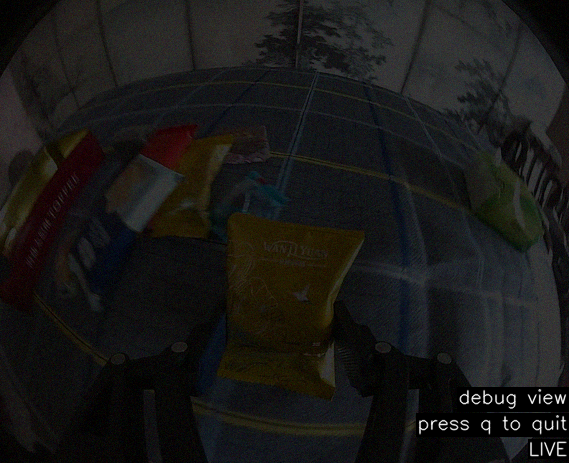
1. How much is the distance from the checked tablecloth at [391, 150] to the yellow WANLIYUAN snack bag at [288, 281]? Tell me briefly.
About 228 mm, straight-line.
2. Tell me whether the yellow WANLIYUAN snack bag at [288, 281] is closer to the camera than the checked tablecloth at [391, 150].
yes
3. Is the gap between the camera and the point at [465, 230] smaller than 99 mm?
no
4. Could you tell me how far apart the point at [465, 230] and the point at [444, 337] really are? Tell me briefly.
The distance is about 126 mm.
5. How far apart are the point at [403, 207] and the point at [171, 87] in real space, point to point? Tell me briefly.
That's roughly 478 mm.
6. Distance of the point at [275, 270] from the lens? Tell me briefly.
Depth: 104 mm.
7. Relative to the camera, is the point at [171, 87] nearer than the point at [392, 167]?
no
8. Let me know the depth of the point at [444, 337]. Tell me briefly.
It's 119 mm away.
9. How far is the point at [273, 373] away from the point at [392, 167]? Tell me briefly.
Straight line: 226 mm.
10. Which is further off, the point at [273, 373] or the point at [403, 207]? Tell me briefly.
the point at [403, 207]
